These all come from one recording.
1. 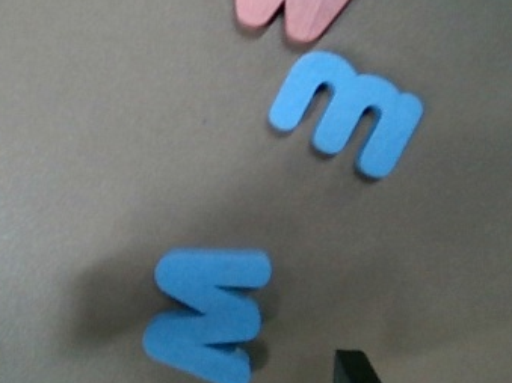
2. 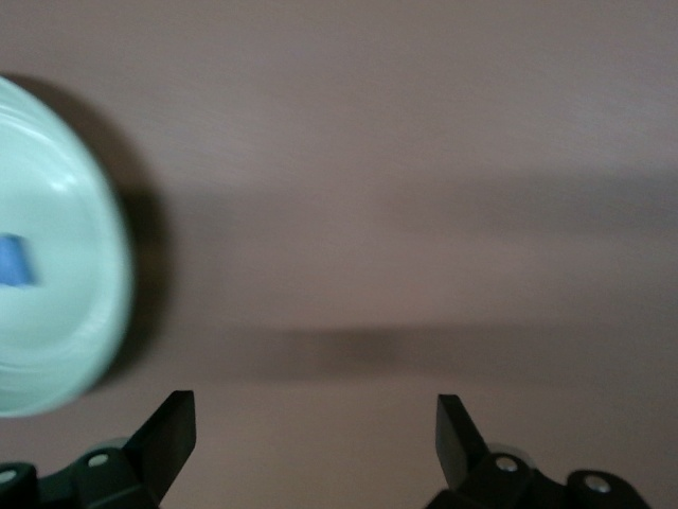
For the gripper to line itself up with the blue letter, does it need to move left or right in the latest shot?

left

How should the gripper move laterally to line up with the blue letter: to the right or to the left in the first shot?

right

